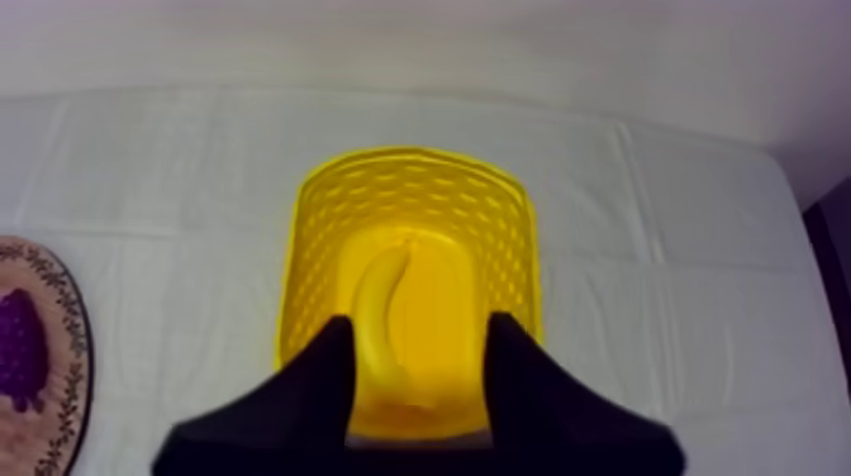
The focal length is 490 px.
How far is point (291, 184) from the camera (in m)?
0.461
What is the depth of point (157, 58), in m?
0.465
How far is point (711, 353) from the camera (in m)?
0.438
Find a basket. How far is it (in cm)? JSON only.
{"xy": [414, 242], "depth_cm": 44.7}
